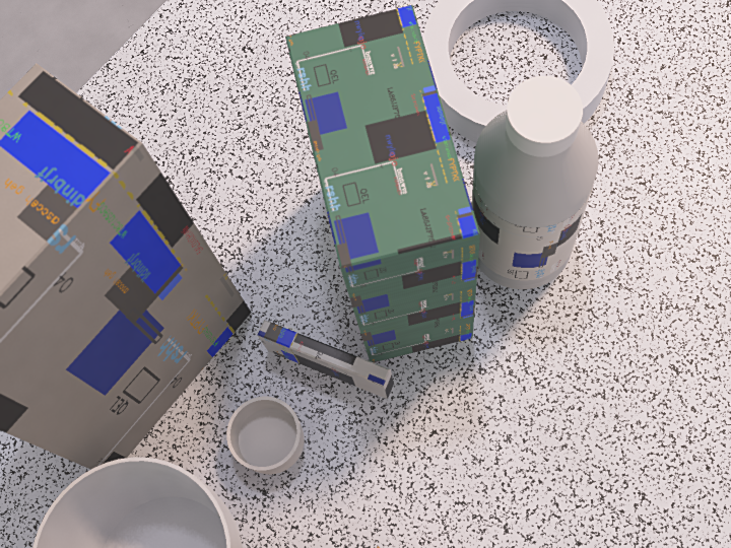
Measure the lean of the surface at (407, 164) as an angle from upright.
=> around 90 deg
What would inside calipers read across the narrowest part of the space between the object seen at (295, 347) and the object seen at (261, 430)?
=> around 2.4 cm
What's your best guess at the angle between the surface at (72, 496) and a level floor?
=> around 89 deg
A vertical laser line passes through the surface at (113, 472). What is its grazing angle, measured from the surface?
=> around 2 deg
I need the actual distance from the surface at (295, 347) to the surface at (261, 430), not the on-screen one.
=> around 5.0 cm
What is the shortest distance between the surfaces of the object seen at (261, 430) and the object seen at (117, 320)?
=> around 3.5 cm
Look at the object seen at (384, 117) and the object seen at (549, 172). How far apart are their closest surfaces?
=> around 1.2 cm
